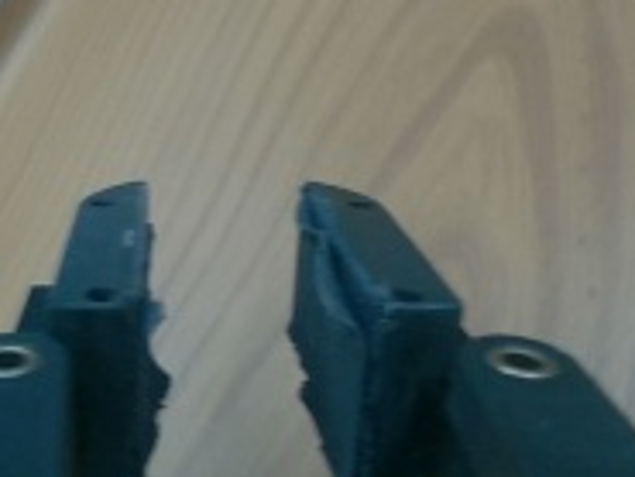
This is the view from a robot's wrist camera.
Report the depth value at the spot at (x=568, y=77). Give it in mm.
180 mm
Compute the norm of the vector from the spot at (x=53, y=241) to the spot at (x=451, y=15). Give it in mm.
113 mm
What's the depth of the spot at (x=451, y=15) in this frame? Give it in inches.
7.7 in
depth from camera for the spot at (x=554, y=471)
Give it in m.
0.066 m
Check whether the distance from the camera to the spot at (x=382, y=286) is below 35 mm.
No
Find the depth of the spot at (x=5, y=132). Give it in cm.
19.7 cm
